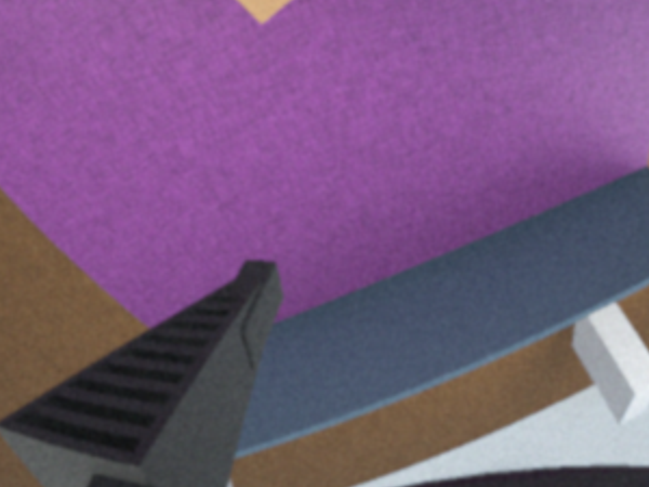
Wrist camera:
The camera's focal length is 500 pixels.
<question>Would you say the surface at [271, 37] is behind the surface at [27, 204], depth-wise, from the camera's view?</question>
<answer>no</answer>
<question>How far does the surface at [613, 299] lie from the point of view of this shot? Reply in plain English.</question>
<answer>Close to 0.586 m.</answer>
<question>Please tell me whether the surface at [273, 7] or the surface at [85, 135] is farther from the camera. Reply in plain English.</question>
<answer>It's the surface at [85, 135].</answer>
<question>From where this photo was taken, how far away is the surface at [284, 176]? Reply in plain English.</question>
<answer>I'd estimate 0.546 m.</answer>
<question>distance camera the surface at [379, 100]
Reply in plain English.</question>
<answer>I'd say 0.497 m.</answer>
